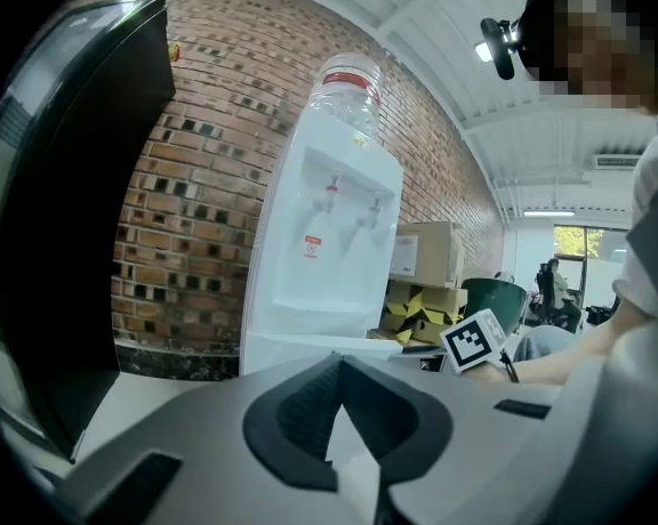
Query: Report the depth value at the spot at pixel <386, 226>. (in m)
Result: About 0.435 meters
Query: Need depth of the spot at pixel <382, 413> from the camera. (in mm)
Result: About 62 millimeters
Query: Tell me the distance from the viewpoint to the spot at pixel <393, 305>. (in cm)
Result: About 74.1 centimeters
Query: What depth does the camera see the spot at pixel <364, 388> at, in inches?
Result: About 2.9 inches
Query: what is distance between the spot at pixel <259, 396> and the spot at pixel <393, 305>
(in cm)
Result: About 77.1 centimeters
